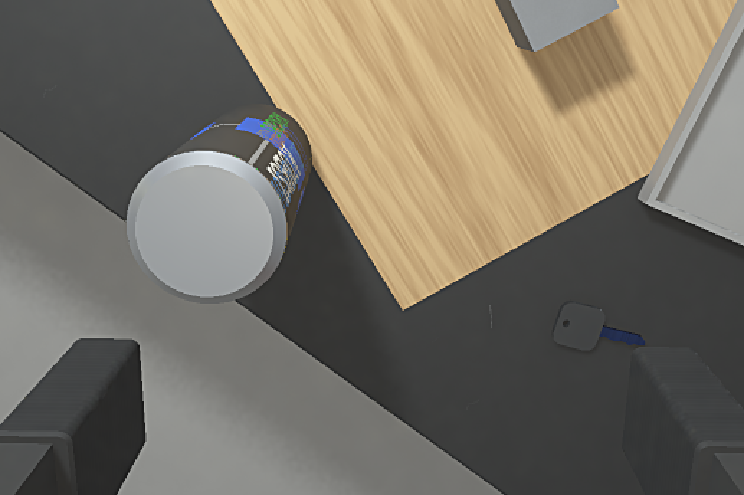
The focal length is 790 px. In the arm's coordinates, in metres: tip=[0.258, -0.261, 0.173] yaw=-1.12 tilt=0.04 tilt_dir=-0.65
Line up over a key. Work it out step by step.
Key: at (587, 327)
Where the gripper would land: (373, 137)
Gap right in the picture ≈ 0.114 m
Gap up in the picture ≈ -0.099 m
Picture right, in the arm's axes = (cos(yaw), sin(yaw)) = (cos(-1.12), sin(-1.12)) = (0.436, -0.900)
Picture up, in the arm's axes = (-sin(yaw), cos(yaw)) = (0.900, 0.436)
Move = gap right × picture right + gap up × picture up = 0.114 × (0.436, -0.900) + (-0.099) × (0.900, 0.436) = (-0.039, -0.146) m
Goal = tip + move = (0.258, -0.261) + (-0.039, -0.146) = (0.219, -0.407) m
Length of the move = √((-0.039)² + (-0.146)²) = 0.151 m
Lined up to begin with (within 0.02 m)? 0.151 ≥ 0.02, so no
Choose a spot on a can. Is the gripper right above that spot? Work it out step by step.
Can: at (222, 206)
Where the gripper would land: (373, 137)
Gap right in the picture ≈ -0.051 m
Gap up in the picture ≈ -0.001 m
Picture right, in the arm's axes = (cos(yaw), sin(yaw)) = (cos(-1.12), sin(-1.12)) = (0.436, -0.900)
Picture up, in the arm's axes = (-sin(yaw), cos(yaw)) = (0.900, 0.436)
Move = gap right × picture right + gap up × picture up = -0.051 × (0.436, -0.900) + (-0.001) × (0.900, 0.436) = (-0.023, 0.045) m
Goal = tip + move = (0.258, -0.261) + (-0.023, 0.045) = (0.235, -0.216) m
Length of the move = √((-0.023)² + 0.045²) = 0.051 m
Lined up (within 0.02 m)? 0.051 ≥ 0.02, so no
